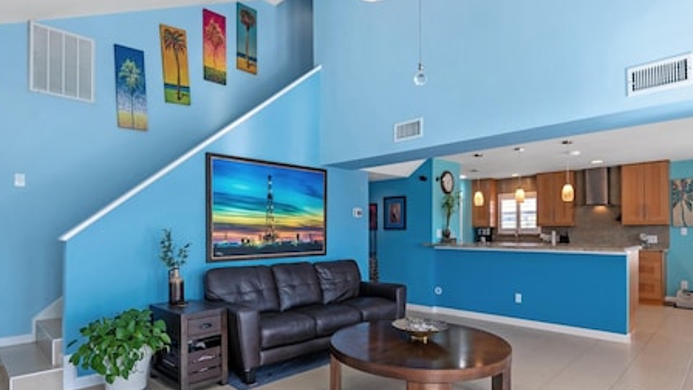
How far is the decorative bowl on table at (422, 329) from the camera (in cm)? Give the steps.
Edges: (391, 322), (442, 330)
Actual span ≈ 36.7 cm
Span in pixels = √((442 − 391)² + (330 − 322)²) = 52 px
Focal length ≈ 400 px
Depth = focal length × actual span ÷ span in pixels = 400 × 36.7 ÷ 52 = 282.3 cm
